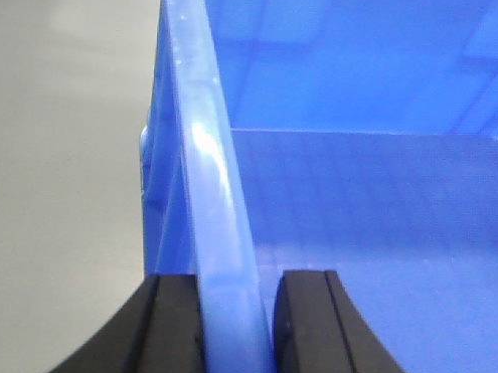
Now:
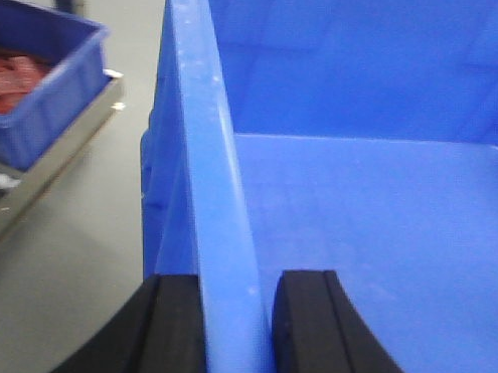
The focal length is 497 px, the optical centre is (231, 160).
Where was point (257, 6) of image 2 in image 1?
[260, 6]
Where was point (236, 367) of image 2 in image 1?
moved
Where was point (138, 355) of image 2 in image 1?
on the gripper
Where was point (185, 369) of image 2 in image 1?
on the gripper
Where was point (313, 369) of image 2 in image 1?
on the gripper
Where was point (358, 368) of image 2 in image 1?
on the gripper
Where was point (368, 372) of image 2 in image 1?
on the gripper
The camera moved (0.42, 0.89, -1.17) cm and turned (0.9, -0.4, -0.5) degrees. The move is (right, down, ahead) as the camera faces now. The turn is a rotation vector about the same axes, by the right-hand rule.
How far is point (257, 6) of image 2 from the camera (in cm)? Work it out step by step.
Same point in image 1: (260, 6)
Lens distortion: small
Without the rotation = (260, 6) rotated by (-0.9, 0.4, 0.5) degrees = (265, 15)
Disparity in y = 15 - 6 = 9 px, too small to triangulate
Depth ≈ 31.8 cm
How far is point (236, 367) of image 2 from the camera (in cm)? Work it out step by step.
Same point in image 1: it moved, so can't triangulate
Depth ≈ 9.9 cm
